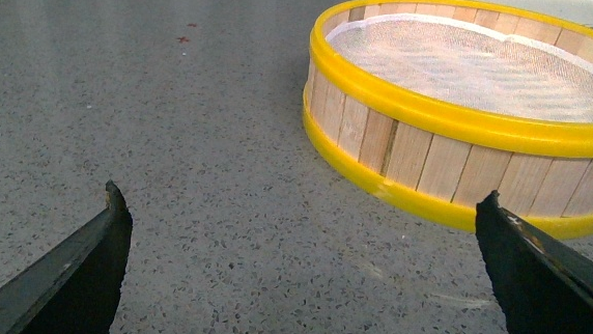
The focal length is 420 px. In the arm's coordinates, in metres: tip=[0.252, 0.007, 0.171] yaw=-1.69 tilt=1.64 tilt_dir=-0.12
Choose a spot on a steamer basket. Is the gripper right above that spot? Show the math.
Steamer basket: pixel (430, 156)
Where the gripper would land: below the image
Offset right in the image ≈ 0.075 m
Offset up in the image ≈ 0.095 m
Image right, in the arm's axes = (cos(yaw), sin(yaw)) = (cos(-1.69), sin(-1.69)) = (-0.119, -0.993)
Image up, in the arm's axes = (-sin(yaw), cos(yaw)) = (0.993, -0.119)
Move = offset right * image right + offset up * image up = 0.075 * (-0.119, -0.993) + 0.095 * (0.993, -0.119) = (0.085, -0.086) m
Target = tip + move = (0.252, 0.007) + (0.085, -0.086) = (0.337, -0.079) m
Length of the move = sqrt(0.085^2 + (-0.086)^2) = 0.121 m
Lined up (within 0.02 m)? 0.121 >= 0.02, so no
